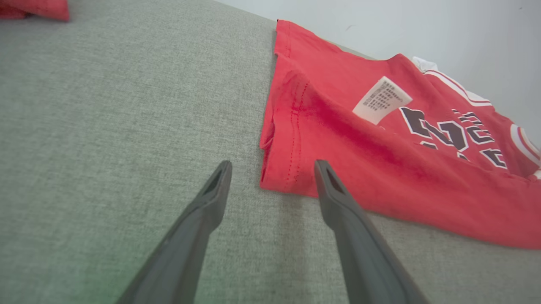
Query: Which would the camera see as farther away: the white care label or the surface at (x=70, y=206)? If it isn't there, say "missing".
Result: The white care label
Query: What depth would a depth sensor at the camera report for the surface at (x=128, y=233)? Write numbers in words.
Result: Nine centimetres
